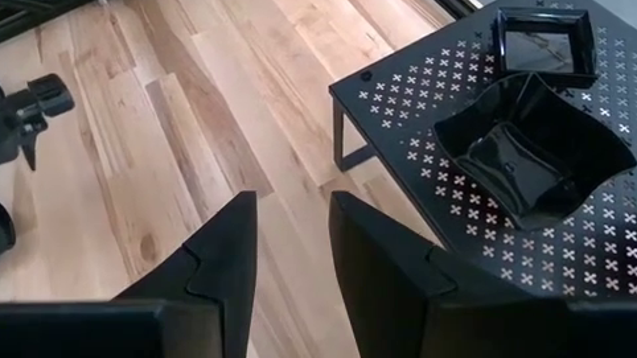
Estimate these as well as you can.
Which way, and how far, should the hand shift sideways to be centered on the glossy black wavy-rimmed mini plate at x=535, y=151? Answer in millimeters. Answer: right 181
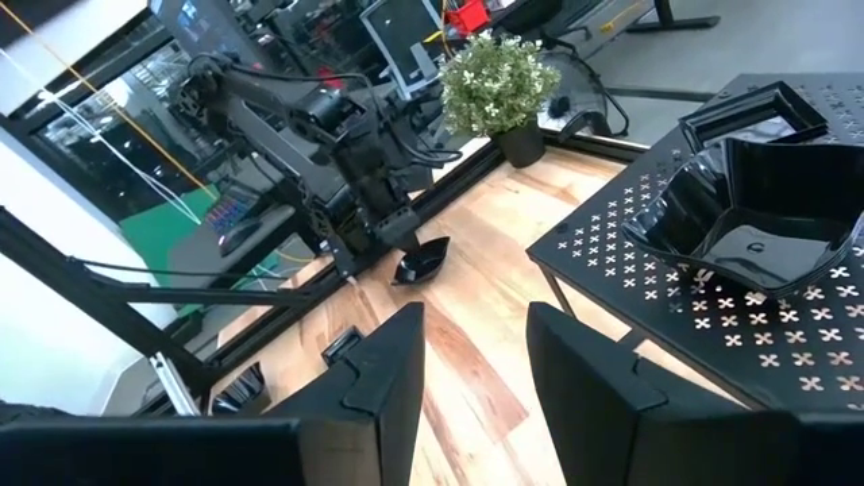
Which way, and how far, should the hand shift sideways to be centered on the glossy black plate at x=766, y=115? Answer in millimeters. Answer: right 199
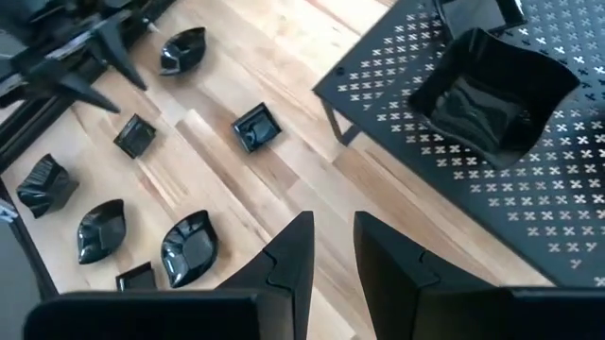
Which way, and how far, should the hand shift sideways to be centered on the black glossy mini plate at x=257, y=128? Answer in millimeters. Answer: left 89
